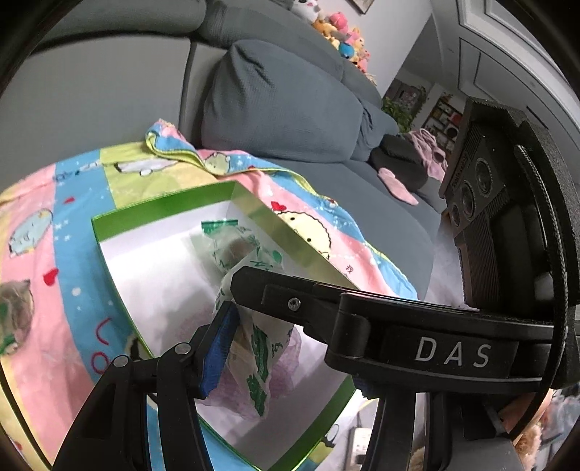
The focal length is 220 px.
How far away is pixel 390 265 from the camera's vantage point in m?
0.43

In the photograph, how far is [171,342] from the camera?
7.33 inches

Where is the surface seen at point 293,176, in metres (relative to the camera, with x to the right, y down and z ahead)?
(0.012, -0.171, 0.512)

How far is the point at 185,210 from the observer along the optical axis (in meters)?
0.26

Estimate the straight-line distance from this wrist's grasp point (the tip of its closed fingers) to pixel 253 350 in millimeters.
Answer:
33

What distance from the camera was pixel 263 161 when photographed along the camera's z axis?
1.587 feet

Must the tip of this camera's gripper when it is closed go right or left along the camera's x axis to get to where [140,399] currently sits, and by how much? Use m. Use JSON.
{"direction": "left", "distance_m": 0.057}

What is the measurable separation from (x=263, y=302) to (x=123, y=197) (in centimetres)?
34.6

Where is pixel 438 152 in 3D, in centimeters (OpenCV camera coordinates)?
(101.0, -64.3, 115.7)

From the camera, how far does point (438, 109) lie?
2933 mm

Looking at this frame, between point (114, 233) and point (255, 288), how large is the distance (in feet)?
0.65

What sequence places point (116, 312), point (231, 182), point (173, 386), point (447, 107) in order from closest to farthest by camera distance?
point (173, 386)
point (116, 312)
point (231, 182)
point (447, 107)

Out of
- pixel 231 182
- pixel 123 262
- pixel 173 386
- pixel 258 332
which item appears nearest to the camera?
pixel 173 386

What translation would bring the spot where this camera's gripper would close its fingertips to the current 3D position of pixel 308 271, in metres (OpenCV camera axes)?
(0.025, -0.007, 0.138)

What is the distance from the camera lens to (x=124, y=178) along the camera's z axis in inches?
12.74

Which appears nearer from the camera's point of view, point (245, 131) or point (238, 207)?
point (238, 207)

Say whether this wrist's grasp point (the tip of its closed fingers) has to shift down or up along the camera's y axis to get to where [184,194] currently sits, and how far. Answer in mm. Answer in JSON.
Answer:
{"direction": "up", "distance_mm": 100}

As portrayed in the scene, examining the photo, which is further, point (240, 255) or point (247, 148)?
point (247, 148)

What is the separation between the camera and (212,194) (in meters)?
0.28

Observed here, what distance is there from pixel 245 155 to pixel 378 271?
377 millimetres

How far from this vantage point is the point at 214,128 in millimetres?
478

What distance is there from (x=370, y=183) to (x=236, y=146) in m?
0.63

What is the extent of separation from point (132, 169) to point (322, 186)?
0.49 metres

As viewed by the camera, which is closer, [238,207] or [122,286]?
[122,286]

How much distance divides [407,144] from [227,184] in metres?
1.37

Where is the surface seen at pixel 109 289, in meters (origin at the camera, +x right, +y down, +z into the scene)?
(-0.200, 0.046, 0.189)

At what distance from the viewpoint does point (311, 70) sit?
1.728ft
